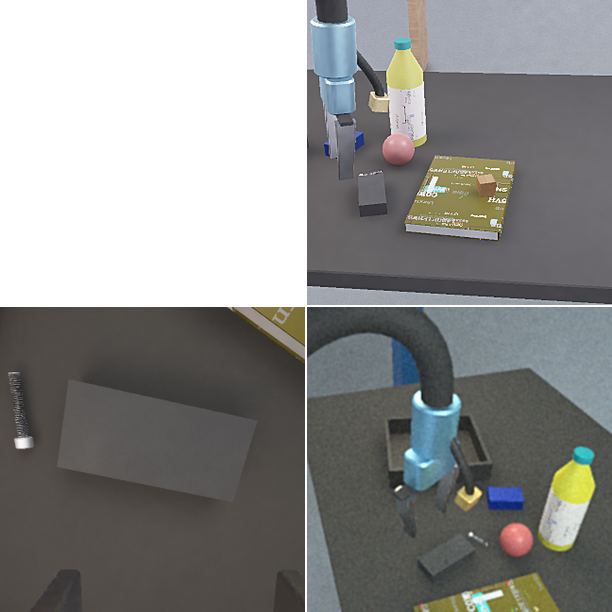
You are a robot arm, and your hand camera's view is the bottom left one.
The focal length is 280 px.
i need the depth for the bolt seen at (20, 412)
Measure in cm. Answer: 14.6cm
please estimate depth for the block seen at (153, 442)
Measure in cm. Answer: 13.5cm
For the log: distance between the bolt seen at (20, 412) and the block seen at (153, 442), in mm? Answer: 73mm
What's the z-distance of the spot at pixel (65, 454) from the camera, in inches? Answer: 5.3in
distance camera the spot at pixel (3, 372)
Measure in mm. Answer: 148mm
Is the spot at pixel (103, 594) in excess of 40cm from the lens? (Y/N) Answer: N
